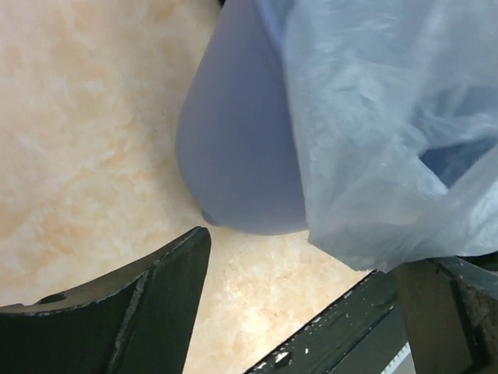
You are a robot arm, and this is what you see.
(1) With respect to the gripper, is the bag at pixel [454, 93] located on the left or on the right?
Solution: right
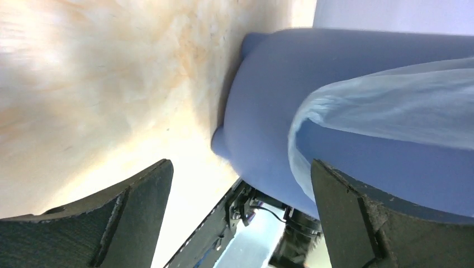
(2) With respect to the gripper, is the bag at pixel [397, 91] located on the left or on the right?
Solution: right
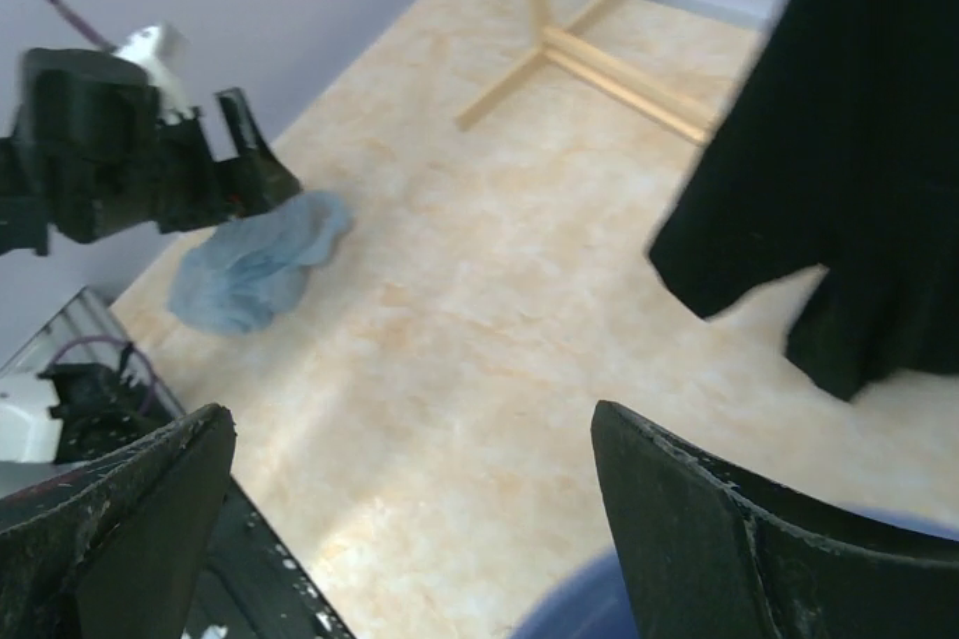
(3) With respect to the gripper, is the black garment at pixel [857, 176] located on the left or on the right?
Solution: right
